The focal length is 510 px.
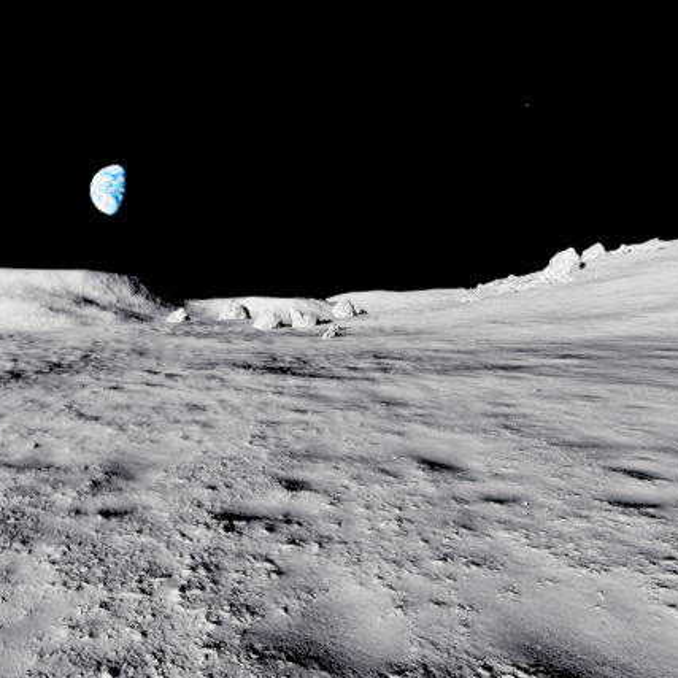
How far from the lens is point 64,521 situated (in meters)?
4.94

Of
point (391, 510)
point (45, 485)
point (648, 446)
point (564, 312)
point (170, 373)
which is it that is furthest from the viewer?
point (564, 312)

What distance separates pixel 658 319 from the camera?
94.0ft

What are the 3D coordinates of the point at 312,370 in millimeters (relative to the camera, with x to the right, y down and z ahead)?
(-894, 1096, 16396)

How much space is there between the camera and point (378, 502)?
532 centimetres

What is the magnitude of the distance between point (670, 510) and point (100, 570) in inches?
213

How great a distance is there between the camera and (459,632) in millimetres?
3147

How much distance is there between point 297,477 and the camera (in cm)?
615

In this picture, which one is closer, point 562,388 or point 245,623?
point 245,623

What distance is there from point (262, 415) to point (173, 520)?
481 centimetres

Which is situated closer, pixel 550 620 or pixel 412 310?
pixel 550 620

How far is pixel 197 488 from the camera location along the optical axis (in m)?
5.83

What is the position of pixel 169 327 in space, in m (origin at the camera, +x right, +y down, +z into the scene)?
(-17.77, -0.93, 52.97)

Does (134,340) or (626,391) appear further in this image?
(134,340)

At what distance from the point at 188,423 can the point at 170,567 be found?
5.38 meters

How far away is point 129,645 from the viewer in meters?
3.03

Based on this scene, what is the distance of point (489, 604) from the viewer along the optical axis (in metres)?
3.46

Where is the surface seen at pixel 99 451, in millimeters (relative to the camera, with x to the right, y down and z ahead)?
(-3611, 1717, 7438)

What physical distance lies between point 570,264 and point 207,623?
54.9 m

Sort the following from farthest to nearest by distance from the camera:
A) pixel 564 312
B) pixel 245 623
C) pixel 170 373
pixel 564 312
pixel 170 373
pixel 245 623

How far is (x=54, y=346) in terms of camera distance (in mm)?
33011

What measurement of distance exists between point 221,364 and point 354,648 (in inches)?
667

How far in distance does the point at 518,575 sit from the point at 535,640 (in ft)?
2.58
